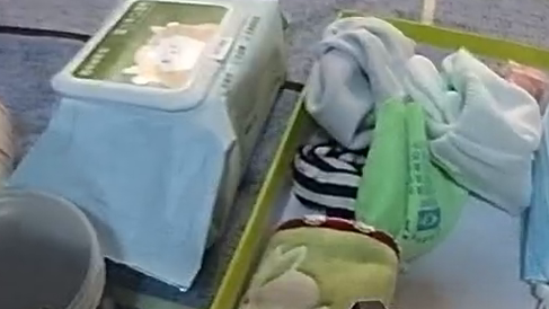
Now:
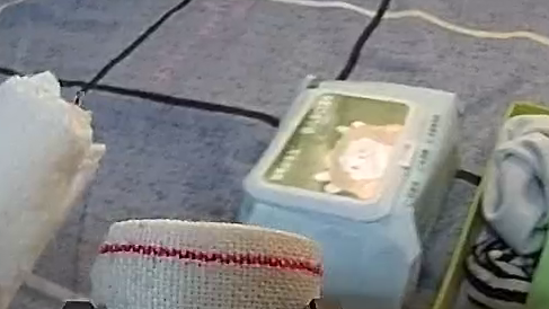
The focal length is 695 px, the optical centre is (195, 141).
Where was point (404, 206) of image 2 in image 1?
[216, 96]
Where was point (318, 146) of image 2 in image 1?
[129, 44]
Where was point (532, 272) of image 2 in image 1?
[362, 165]
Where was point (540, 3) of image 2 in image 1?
out of view
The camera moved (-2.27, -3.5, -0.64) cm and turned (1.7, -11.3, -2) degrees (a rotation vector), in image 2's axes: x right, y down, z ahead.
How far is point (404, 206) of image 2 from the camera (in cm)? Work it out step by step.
Same point in image 1: (216, 96)
Lens distortion: too large to triangulate
Depth by eye ≈ 27.1 cm
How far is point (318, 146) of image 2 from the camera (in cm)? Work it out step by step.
Same point in image 1: (129, 44)
Lens distortion: small
With the camera's turn undone = (129, 44) rotated by (-1.7, 11.3, 2) degrees = (270, 65)
Parallax in y = 65 - 146 = -81 px
Pixels from centre = 65 - 141 = -76 px
Depth = (focal length · move down - pixels from centre · move ahead) / parallax = (695 · (-3.5) - (-76) · (-0.64)) / (-81) = (-2432.5 - 48.64) / (-81) = -2481.14 / (-81) = 30.6 cm
